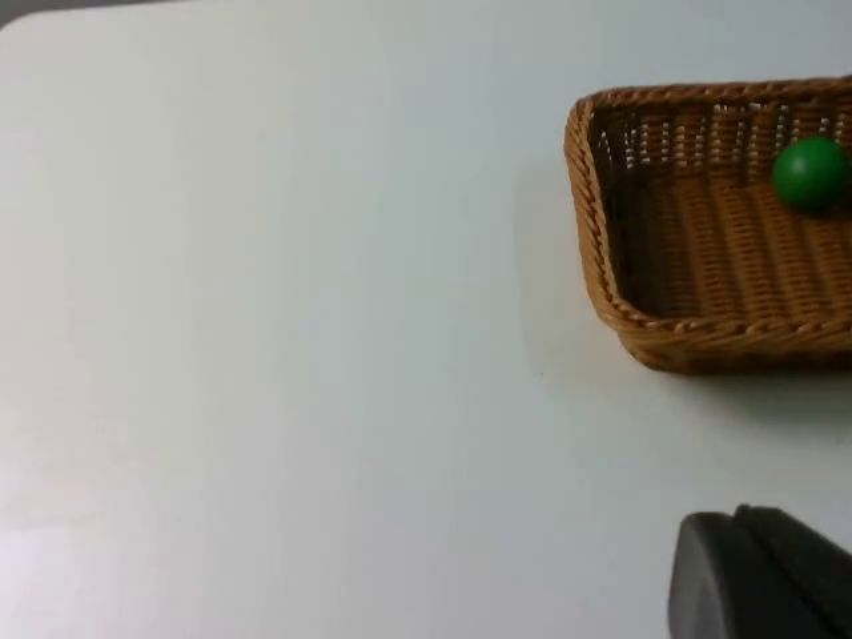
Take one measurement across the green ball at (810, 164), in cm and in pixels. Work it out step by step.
True size: about 4.3 cm
Edge pixels: (810, 139), (810, 208)
Size in the image = 208 - 139 = 69 px
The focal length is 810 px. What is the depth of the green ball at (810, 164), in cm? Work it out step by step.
Distance = focal length * true size / size in the image = 810 * 4.3 / 69 = 50.5 cm
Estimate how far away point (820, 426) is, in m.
0.434
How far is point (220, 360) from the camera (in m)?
0.493
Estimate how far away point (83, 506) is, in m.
0.440
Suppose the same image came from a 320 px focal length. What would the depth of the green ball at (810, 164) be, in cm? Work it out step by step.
Distance = focal length * true size / size in the image = 320 * 4.3 / 69 = 19.9 cm
